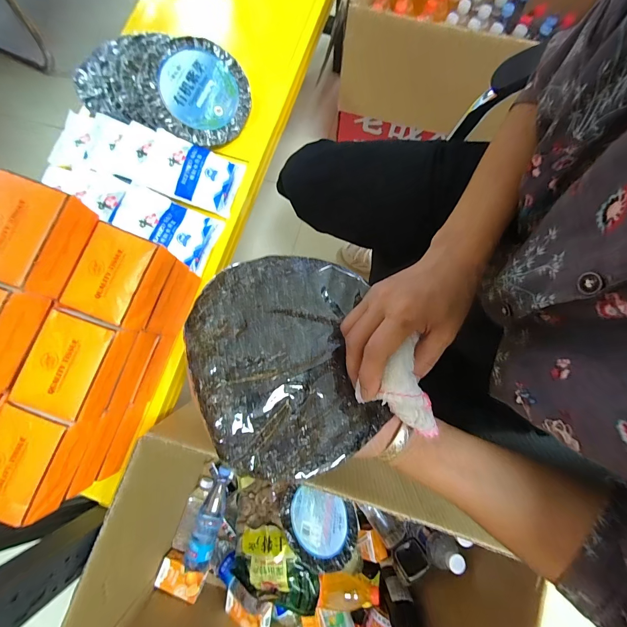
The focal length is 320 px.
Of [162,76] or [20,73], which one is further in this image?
[20,73]

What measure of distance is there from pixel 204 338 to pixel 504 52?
0.767 m

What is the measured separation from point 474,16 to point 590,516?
1193 millimetres

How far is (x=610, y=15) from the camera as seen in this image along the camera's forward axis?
184 mm

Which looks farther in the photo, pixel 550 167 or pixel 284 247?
pixel 284 247

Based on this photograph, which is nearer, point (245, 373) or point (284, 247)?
point (245, 373)

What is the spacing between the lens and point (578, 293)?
0.186 meters

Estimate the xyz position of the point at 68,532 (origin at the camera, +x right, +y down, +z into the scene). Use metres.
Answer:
(-0.343, 0.306, 0.443)

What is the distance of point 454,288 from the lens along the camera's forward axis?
0.250 metres

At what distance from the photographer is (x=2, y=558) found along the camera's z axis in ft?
1.441

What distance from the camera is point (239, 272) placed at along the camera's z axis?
29.8cm

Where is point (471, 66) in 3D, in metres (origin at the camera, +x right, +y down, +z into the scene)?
(0.310, -0.484, 0.621)

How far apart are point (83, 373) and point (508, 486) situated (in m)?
0.453

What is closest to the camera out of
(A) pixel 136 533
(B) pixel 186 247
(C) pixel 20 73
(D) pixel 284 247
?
(B) pixel 186 247

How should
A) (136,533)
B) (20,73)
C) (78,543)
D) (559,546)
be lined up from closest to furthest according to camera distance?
(559,546) < (78,543) < (136,533) < (20,73)

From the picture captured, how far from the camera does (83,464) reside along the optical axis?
422 millimetres

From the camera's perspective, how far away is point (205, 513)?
796 mm

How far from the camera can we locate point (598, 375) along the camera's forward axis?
0.595 ft

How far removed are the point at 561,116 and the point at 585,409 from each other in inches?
7.50

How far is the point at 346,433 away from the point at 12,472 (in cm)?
37.5

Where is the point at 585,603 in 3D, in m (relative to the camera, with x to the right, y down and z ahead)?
(0.187, 0.199, 0.217)

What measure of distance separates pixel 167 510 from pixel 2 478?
589 millimetres

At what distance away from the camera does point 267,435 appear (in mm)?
250
